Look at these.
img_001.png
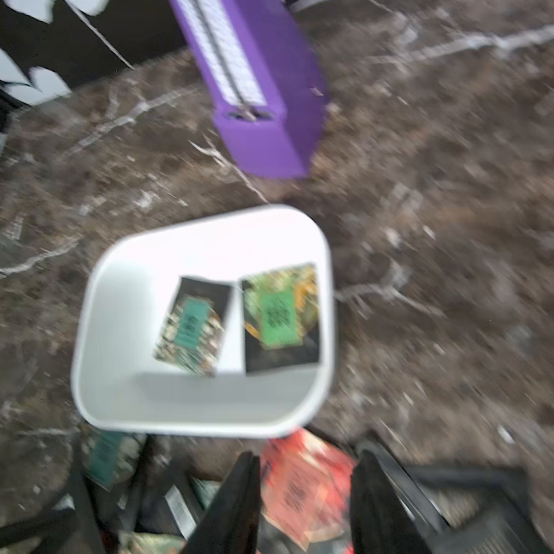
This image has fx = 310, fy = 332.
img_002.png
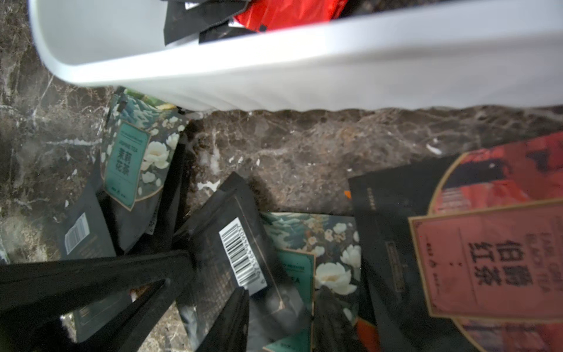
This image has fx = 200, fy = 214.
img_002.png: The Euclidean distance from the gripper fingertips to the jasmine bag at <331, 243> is 3.4 cm.
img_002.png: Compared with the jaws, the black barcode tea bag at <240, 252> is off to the left.
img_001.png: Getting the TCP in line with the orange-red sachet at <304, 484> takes 0.2 cm right and 15.0 cm down.
